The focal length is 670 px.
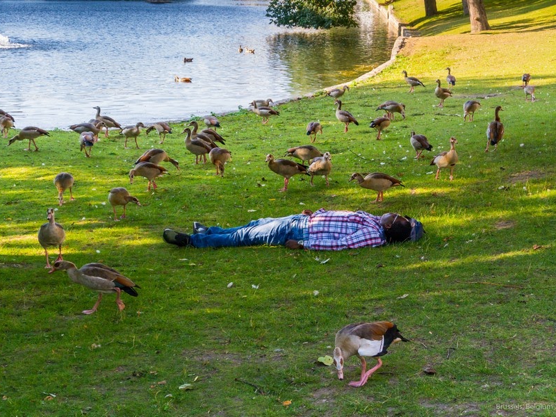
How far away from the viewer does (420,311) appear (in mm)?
9124

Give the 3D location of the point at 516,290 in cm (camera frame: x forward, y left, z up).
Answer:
(947, -334, -115)

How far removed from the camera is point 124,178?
17238mm

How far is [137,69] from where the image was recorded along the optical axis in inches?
1863

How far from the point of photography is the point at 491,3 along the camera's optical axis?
58118 mm

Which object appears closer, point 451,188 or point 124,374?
point 124,374

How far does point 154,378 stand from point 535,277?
5.66 meters

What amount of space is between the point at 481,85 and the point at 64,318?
22548mm

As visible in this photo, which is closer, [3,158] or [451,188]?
[451,188]

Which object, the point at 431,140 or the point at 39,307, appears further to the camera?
the point at 431,140

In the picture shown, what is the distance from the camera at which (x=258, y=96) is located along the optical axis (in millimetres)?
35522

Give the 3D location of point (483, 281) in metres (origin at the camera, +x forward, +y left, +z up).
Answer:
(9.93, -3.02, -1.08)

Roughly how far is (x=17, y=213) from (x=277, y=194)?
5.72 metres

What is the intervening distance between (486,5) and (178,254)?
52.8 metres

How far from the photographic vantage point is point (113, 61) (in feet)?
169

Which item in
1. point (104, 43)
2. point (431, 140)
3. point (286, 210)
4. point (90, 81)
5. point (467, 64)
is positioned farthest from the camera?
point (104, 43)

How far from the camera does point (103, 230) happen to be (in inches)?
525

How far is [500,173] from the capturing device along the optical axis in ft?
49.5

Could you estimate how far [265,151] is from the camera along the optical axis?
65.3ft

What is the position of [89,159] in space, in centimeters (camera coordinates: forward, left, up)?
(1947, 547, 142)

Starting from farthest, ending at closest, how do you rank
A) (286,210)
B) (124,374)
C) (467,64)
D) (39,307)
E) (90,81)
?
(90,81)
(467,64)
(286,210)
(39,307)
(124,374)

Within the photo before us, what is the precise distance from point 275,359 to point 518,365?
274 centimetres

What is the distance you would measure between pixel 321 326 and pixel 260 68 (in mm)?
39513
